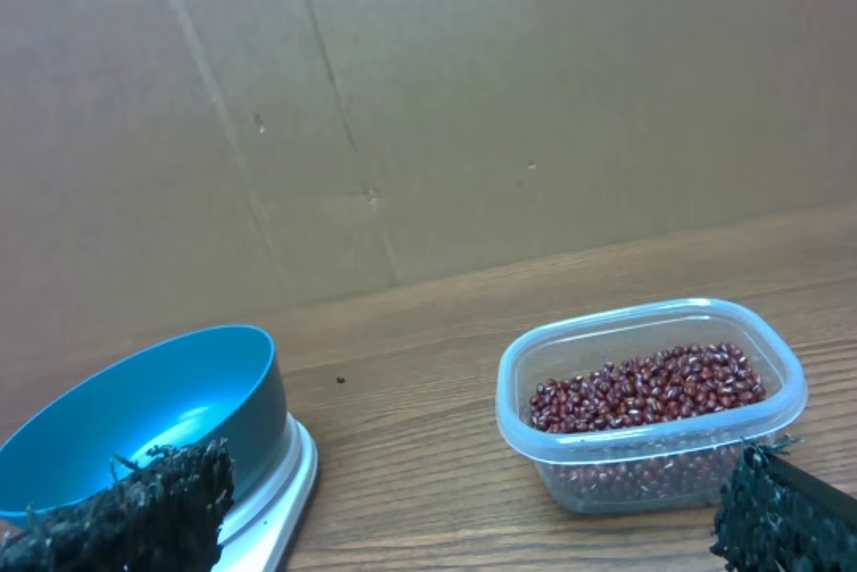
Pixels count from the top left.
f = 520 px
1. Measured only along the gripper's pointing direction, how far away from the fingertips is the scale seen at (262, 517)? Say it as you would aloud.
One hundred fifty-three millimetres.
2. Teleop check: in the wrist view, should I jog up or down to line up with the scale, and how far? Say it as you would aloud.
One hundred eighty-nine millimetres down.
3. In gripper-forward terms, how far away is the bowl seen at (643, 467) from the tips? Say it as you would aloud.
One hundred twenty-two millimetres.
